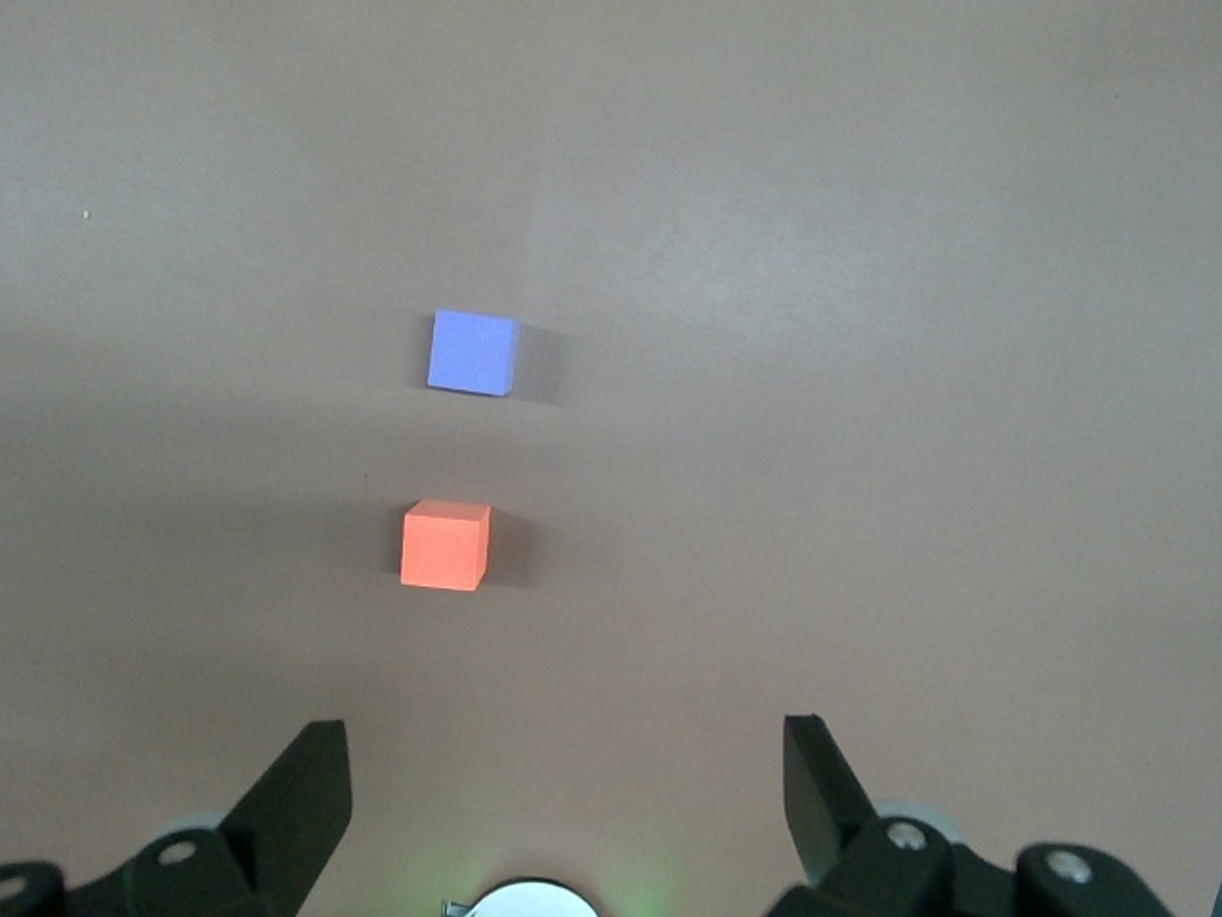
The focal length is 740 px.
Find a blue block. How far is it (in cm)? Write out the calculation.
Location: (472, 344)
Opposite edges: (431, 348), (514, 358)
Apparent size = √((514 - 431)² + (358 - 348)²) = 84 px
True size ≈ 6.6 cm
Depth = focal length · true size / apparent size = 740 · 6.6 / 84 = 58.1 cm
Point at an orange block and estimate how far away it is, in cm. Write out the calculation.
Location: (443, 533)
Opposite edges: (441, 586), (448, 503)
Apparent size = √((448 - 441)² + (586 - 503)²) = 83 px
True size ≈ 7.1 cm
Depth = focal length · true size / apparent size = 740 · 7.1 / 83 = 63.3 cm
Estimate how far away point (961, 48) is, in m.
0.60
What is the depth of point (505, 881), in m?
0.73
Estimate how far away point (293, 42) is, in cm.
59.8
